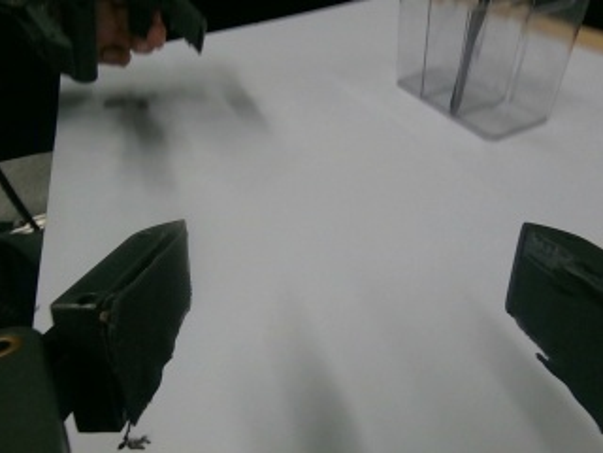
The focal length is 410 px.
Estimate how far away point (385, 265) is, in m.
0.220
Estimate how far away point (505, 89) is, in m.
0.274
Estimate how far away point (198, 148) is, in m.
0.329
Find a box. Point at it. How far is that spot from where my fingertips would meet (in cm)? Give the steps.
Where the fingertips would meet: pixel (340, 250), depth ≈ 11.2 cm
Box: pixel (488, 57), depth ≈ 27.1 cm
Ahead = object depth - fingertip depth = 27.1 - 11.2 = 15.9 cm
Right of the fingertips ≈ 11.1 cm
Down from the fingertips ≈ -11.8 cm
Total distance = √(ahead² + right² + down²) = √(15.9² + 11.1² + (-11.8)²) = 22.7 cm
